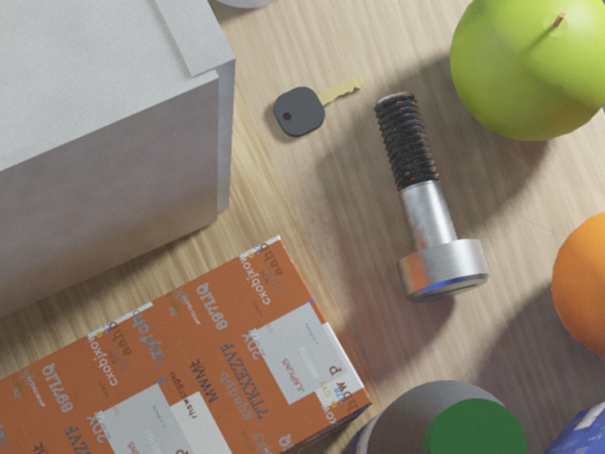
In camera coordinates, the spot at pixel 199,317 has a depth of 18.6 inches.
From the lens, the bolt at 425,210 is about 20.9 inches away.
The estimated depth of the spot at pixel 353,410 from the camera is 18.4 inches.
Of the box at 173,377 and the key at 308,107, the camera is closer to the box.
